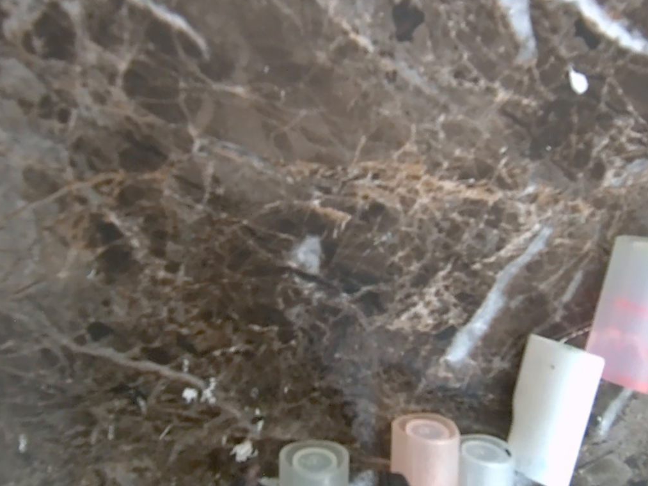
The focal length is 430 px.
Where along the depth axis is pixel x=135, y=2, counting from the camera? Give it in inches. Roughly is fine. Roughly 3 inches from the viewpoint.
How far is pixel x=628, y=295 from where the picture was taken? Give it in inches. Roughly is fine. 4 inches.
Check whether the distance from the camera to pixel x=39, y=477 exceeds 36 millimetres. Yes.
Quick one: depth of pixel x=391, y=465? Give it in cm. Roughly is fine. Estimated at 10 centimetres.
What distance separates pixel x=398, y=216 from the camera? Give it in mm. 103 millimetres.
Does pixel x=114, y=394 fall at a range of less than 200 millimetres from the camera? Yes.
